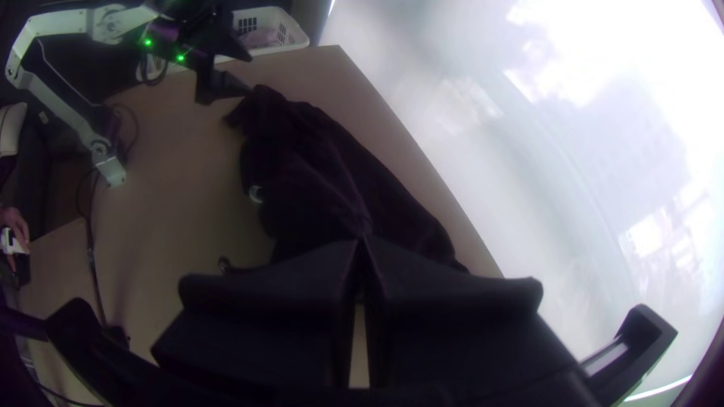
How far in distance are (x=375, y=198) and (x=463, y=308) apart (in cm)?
42.8

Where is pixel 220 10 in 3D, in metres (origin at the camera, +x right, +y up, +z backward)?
(-0.181, 0.207, -0.246)

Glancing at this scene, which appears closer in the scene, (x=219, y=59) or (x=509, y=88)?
(x=509, y=88)

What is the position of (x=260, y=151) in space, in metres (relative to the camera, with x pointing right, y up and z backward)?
(-0.181, 0.037, -0.433)

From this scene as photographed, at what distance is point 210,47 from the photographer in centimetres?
27.0

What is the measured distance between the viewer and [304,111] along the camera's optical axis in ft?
1.725

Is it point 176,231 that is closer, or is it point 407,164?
point 176,231

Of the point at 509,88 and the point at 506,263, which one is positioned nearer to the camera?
the point at 509,88

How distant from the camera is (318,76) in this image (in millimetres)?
660

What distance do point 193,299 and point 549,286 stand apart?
72.6 centimetres

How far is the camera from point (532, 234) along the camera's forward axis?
518mm

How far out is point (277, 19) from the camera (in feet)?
2.886

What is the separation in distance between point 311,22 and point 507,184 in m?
1.194

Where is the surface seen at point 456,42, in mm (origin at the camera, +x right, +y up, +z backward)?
(235, 327, -561)

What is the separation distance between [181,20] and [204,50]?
57 mm

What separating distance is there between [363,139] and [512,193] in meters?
0.379

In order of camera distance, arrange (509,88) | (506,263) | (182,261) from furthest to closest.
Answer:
(506,263) > (509,88) > (182,261)

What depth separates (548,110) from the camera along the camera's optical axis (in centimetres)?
42.2

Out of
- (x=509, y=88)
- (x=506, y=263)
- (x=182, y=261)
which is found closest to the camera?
(x=182, y=261)

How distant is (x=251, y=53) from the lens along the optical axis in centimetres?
63.3

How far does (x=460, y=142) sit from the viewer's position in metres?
0.649

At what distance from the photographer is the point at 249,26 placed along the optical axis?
87.6cm

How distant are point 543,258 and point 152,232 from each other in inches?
32.76
